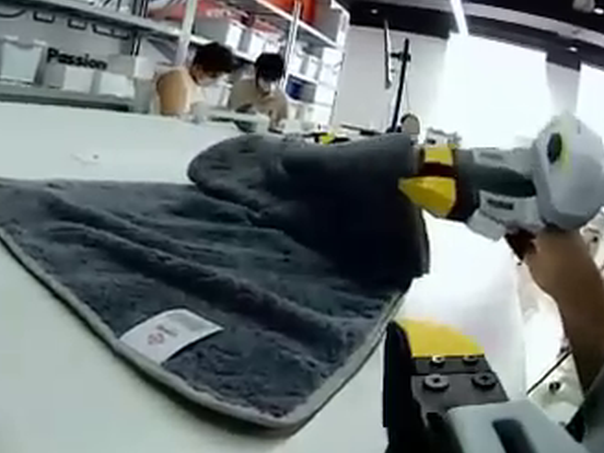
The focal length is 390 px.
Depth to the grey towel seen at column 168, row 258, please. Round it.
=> roughly 10 inches
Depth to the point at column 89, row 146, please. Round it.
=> roughly 23 inches
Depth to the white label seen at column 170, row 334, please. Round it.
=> roughly 8 inches
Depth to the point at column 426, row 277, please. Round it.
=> roughly 16 inches
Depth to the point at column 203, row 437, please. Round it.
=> roughly 6 inches
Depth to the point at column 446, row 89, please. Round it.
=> roughly 231 inches
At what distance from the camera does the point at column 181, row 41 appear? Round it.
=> roughly 95 inches
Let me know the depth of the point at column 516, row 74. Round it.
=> roughly 209 inches
